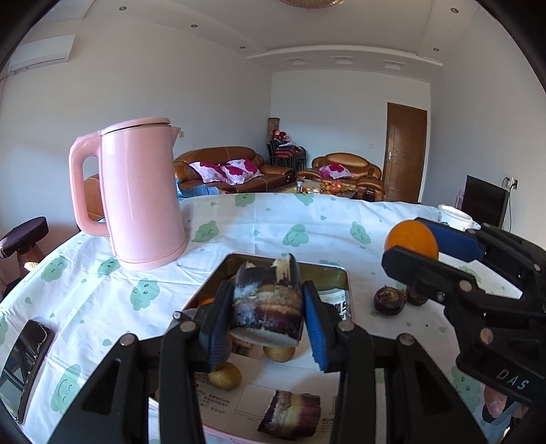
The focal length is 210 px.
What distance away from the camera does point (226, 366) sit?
5.46 inches

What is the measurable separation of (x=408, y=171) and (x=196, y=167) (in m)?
3.90

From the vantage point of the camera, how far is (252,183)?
8.854 ft

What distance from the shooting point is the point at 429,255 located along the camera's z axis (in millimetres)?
91

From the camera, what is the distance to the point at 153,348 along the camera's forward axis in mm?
65

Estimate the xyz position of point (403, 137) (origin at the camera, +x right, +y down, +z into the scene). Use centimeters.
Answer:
(272.3, -193.1, 319.8)

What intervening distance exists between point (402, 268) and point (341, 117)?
4.53m

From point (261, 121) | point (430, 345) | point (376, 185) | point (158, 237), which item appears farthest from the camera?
point (261, 121)

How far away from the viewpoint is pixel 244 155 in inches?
131.93

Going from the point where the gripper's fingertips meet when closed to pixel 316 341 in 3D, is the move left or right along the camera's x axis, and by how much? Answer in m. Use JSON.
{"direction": "right", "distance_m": 0.021}

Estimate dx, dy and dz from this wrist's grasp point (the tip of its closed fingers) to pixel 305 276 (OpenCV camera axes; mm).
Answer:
(47, 18, 119)

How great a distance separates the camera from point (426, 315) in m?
0.20

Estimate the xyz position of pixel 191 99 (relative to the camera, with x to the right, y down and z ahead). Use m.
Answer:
(-1.102, -1.958, 2.439)

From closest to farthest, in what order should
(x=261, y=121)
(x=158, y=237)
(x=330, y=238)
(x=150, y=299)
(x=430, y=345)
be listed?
(x=430, y=345) → (x=150, y=299) → (x=158, y=237) → (x=330, y=238) → (x=261, y=121)

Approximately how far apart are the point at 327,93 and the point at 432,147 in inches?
95.22

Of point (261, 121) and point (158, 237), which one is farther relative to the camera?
point (261, 121)

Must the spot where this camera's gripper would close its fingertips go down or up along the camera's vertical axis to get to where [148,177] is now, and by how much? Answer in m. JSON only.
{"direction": "up", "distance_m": 0.118}

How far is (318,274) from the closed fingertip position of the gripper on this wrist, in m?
0.13

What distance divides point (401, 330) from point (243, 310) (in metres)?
0.21

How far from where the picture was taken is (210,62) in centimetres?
242.1

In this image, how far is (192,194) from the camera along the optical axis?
1.51 meters

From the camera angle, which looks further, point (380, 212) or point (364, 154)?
point (364, 154)

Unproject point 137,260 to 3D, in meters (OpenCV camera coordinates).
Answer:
(-0.206, 0.042, 0.282)

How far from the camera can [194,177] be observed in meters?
2.34

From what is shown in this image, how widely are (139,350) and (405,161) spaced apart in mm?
4606

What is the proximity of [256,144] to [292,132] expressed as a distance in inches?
34.74

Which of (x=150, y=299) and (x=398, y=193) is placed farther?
(x=398, y=193)
